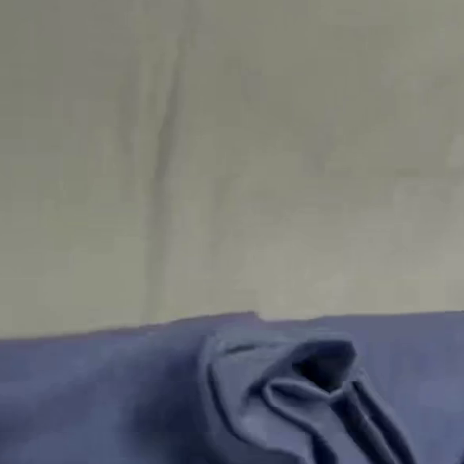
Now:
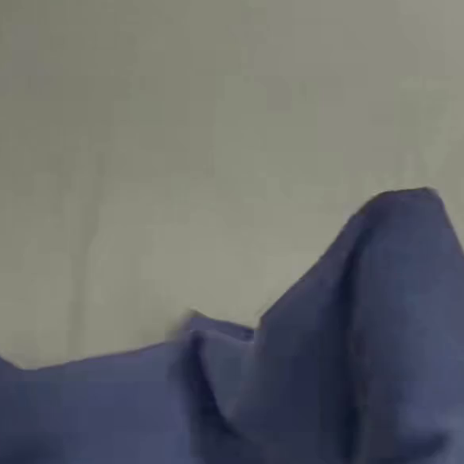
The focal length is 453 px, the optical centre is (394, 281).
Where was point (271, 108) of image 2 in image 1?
[332, 68]
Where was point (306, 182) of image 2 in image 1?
[372, 140]
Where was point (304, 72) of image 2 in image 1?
[356, 38]
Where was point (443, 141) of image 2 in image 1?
out of view
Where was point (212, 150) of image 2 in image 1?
[282, 101]
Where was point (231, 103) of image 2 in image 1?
[294, 59]
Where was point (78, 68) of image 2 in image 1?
[137, 9]
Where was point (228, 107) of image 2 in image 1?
[292, 63]
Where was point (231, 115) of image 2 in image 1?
[296, 71]
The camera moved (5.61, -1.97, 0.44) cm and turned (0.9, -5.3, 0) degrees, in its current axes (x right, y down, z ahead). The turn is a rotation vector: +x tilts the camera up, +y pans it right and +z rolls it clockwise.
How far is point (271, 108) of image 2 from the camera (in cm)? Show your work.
In image 1: (332, 68)
Lens distortion: too large to triangulate
Estimated depth ≈ 23.7 cm
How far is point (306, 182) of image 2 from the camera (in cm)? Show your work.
In image 1: (372, 140)
Lens distortion: small
With the camera's turn undone = (372, 140) rotated by (-0.9, 5.3, 0) degrees = (414, 148)
Parallax in x = 414 - 306 = 108 px
Pixels from centre = 414 - 394 = 20 px
Depth = (focal length · move right - pixels from centre · move ahead) / parallax = (453 · 5.61 - 20 · 0.44) / 108 = (2541.33 - 8.8) / 108 = 2532.53 / 108 = 23.4 cm
